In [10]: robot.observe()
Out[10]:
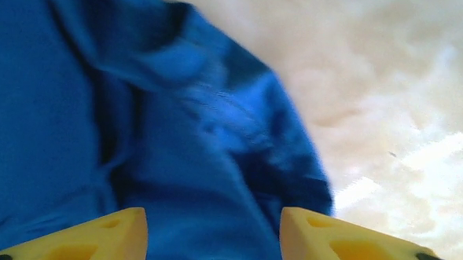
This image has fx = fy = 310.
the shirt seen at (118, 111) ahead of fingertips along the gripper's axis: 89 mm.
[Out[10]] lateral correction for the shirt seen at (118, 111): Left.
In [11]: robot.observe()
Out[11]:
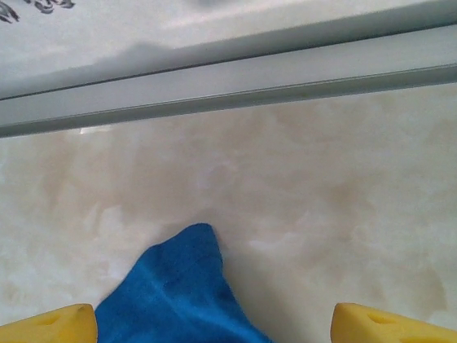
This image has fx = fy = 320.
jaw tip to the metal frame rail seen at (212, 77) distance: 125 mm.
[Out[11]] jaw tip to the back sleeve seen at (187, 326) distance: 48 mm.
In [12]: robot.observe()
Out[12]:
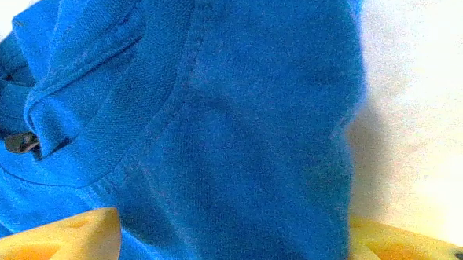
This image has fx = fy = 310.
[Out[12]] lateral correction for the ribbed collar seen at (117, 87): Left.
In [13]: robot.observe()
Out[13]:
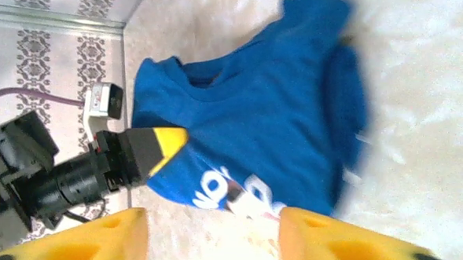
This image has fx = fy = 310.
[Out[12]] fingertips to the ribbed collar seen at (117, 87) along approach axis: 15 mm.
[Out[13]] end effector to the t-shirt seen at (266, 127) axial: 142 mm.
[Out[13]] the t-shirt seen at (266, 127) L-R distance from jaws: 43 mm right.
